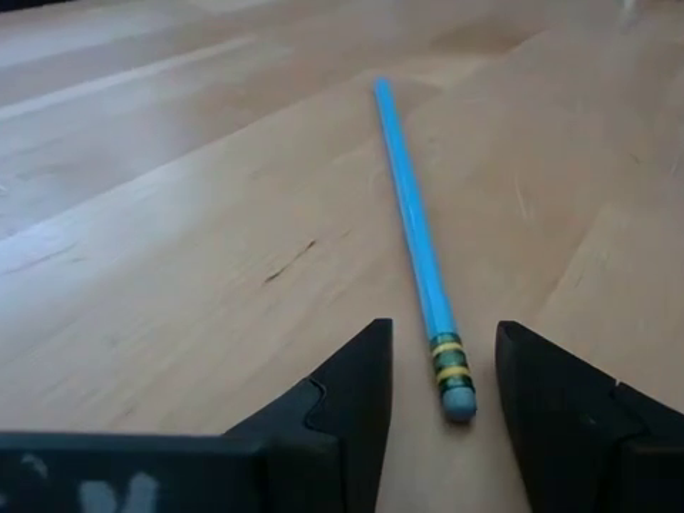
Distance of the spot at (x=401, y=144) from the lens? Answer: 6.9 inches
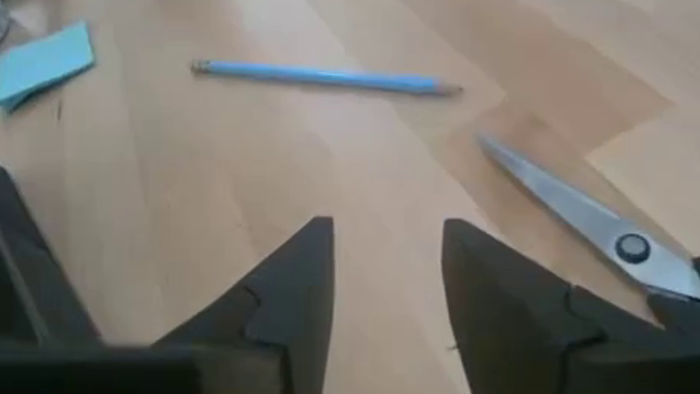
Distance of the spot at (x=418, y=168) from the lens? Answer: 9.4 inches
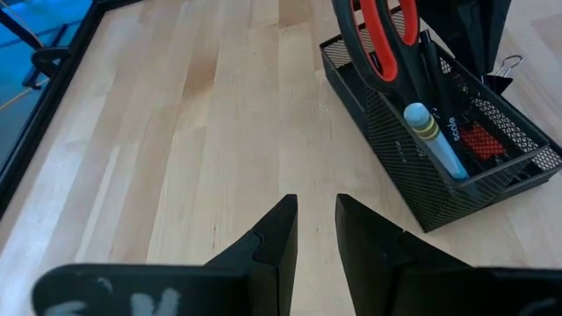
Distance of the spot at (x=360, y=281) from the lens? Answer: 3.1 inches
